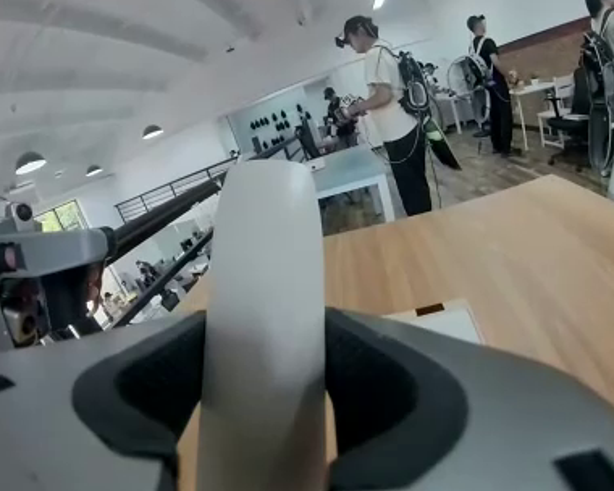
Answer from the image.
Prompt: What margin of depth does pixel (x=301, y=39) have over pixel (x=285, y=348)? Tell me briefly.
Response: My estimate is 4.37 m.

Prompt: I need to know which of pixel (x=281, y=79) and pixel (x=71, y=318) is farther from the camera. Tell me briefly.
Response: Probably pixel (x=281, y=79).

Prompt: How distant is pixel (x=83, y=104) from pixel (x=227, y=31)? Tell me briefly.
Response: 3.74 m

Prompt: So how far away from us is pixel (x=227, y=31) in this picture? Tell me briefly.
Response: 3.75 m from the camera.

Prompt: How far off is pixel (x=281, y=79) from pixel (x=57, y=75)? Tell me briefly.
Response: It's about 4.93 m.

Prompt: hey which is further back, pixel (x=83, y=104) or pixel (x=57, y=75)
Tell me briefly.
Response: Pixel (x=83, y=104), by depth.

